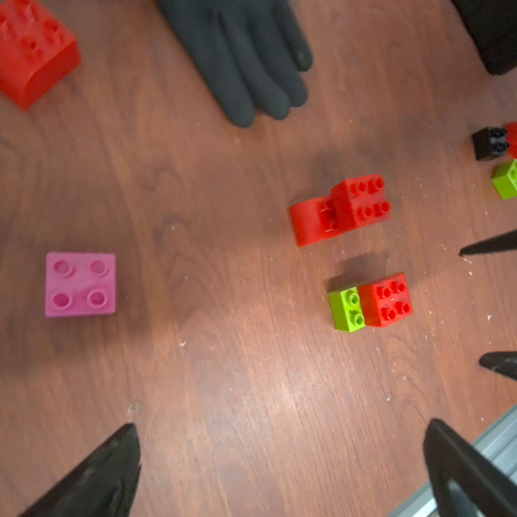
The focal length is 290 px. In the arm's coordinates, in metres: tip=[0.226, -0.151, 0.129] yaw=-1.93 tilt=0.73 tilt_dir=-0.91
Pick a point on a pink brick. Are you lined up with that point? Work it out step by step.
Pink brick: at (80, 288)
Going straight down, the gripper lands at: (212, 363)
Gap right in the picture ≈ -0.077 m
Gap up in the picture ≈ 0.047 m
Picture right, in the arm's axes = (cos(yaw), sin(yaw)) = (cos(-1.93), sin(-1.93)) = (-0.352, -0.936)
Picture up, in the arm's axes = (-sin(yaw), cos(yaw)) = (0.936, -0.352)
Move = gap right × picture right + gap up × picture up = -0.077 × (-0.352, -0.936) + 0.047 × (0.936, -0.352) = (0.071, 0.056) m
Target = tip + move = (0.226, -0.151) + (0.071, 0.056) = (0.297, -0.095) m
Distance to move = √(0.071² + 0.056²) = 0.090 m
Lined up (within 0.02 m)? 0.090 ≥ 0.02, so no
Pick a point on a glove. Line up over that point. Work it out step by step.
Glove: at (244, 40)
Going straight down, the gripper lands at: (212, 363)
Gap right in the picture ≈ 0.008 m
Gap up in the picture ≈ 0.212 m
Picture right, in the arm's axes = (cos(yaw), sin(yaw)) = (cos(-1.93), sin(-1.93)) = (-0.352, -0.936)
Picture up, in the arm's axes = (-sin(yaw), cos(yaw)) = (0.936, -0.352)
Move = gap right × picture right + gap up × picture up = 0.008 × (-0.352, -0.936) + 0.212 × (0.936, -0.352) = (0.196, -0.082) m
Target = tip + move = (0.226, -0.151) + (0.196, -0.082) = (0.422, -0.233) m
Distance to move = √(0.196² + (-0.082)²) = 0.212 m
Lined up already (within 0.02 m)? 0.212 ≥ 0.02, so no
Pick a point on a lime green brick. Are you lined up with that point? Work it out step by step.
Lime green brick: at (511, 178)
Going straight down, the gripper lands at: (212, 363)
Gap right in the picture ≈ 0.352 m
Gap up in the picture ≈ 0.183 m
Picture right, in the arm's axes = (cos(yaw), sin(yaw)) = (cos(-1.93), sin(-1.93)) = (-0.352, -0.936)
Picture up, in the arm's axes = (-sin(yaw), cos(yaw)) = (0.936, -0.352)
Move = gap right × picture right + gap up × picture up = 0.352 × (-0.352, -0.936) + 0.183 × (0.936, -0.352) = (0.047, -0.394) m
Target = tip + move = (0.226, -0.151) + (0.047, -0.394) = (0.273, -0.545) m
Distance to move = √(0.047² + (-0.394)²) = 0.397 m
Lined up (within 0.02 m)? 0.397 ≥ 0.02, so no
